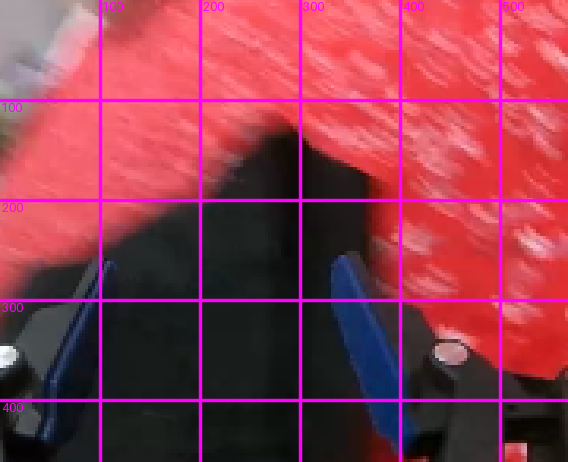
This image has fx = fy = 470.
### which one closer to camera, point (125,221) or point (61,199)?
point (125,221)

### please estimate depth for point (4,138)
185.3 cm

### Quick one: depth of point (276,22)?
42.8 cm

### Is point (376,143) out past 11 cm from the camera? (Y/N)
Y

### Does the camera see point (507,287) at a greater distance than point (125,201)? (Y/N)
N

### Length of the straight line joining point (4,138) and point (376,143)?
211.7 cm

